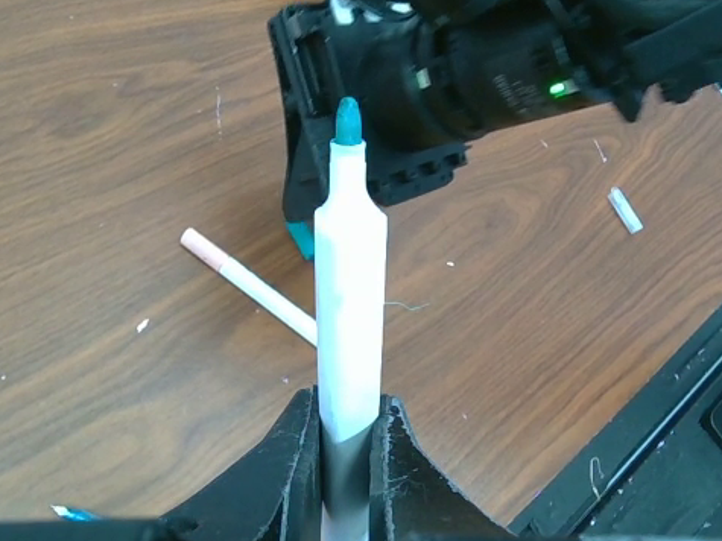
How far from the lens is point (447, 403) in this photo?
385mm

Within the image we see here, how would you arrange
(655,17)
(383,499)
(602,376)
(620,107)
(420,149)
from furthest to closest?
(602,376) > (420,149) > (620,107) > (655,17) > (383,499)

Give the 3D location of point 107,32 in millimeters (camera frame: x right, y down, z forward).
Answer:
(-171, -160, 415)

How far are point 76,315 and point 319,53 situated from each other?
0.195 m

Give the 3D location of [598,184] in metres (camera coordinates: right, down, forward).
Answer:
(0.209, -0.075, 0.518)

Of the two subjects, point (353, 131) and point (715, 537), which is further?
point (715, 537)

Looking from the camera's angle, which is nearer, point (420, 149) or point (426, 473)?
point (426, 473)

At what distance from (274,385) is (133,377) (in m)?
0.079

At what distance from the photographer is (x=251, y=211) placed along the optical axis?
395 millimetres

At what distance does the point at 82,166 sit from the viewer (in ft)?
1.214

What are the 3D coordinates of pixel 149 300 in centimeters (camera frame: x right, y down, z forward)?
(-12.3, 1.8, 34.9)

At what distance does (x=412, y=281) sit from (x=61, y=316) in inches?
8.62

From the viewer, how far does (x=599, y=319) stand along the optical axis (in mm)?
457

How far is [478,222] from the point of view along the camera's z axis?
0.455m

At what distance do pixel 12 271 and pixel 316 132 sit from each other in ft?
0.617

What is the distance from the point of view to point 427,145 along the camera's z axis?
276 millimetres

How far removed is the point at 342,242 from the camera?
10.2 centimetres

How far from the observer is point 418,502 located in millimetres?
79

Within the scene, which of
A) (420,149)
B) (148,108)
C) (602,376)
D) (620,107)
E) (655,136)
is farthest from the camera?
(655,136)

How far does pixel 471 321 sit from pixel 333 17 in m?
0.229

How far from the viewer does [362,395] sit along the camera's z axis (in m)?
0.117

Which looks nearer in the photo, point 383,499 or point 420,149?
point 383,499

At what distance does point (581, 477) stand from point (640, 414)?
0.081m
